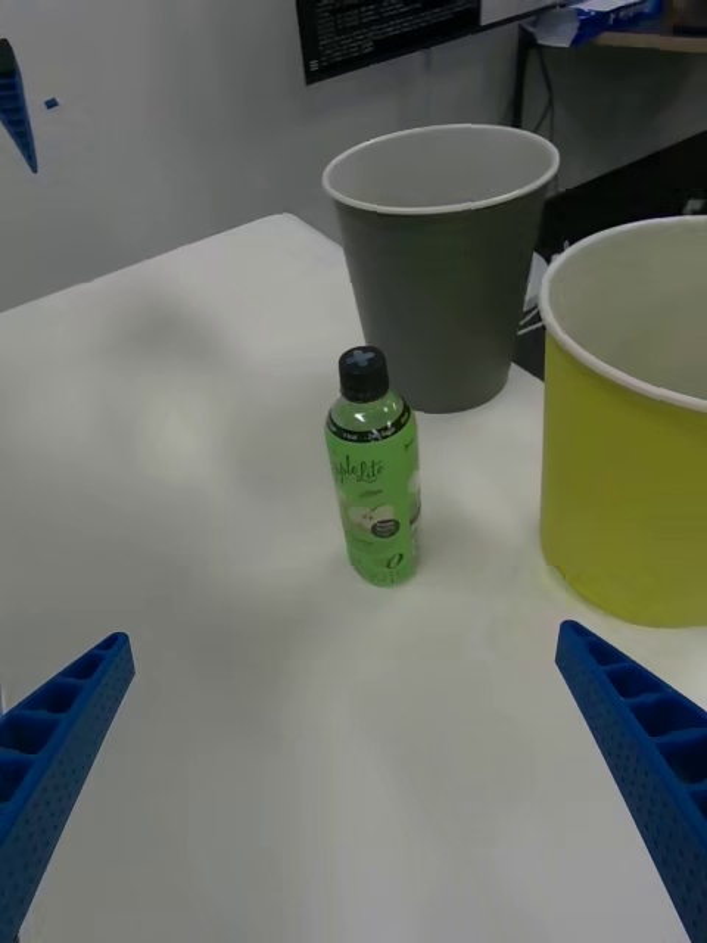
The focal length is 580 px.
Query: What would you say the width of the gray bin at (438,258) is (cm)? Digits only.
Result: 17.3
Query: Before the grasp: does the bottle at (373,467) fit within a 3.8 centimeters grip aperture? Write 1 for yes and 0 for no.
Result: 0
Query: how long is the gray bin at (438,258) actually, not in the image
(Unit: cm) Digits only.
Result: 27.6
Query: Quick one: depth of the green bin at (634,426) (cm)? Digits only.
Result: 29.4
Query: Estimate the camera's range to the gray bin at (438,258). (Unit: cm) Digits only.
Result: 47.9
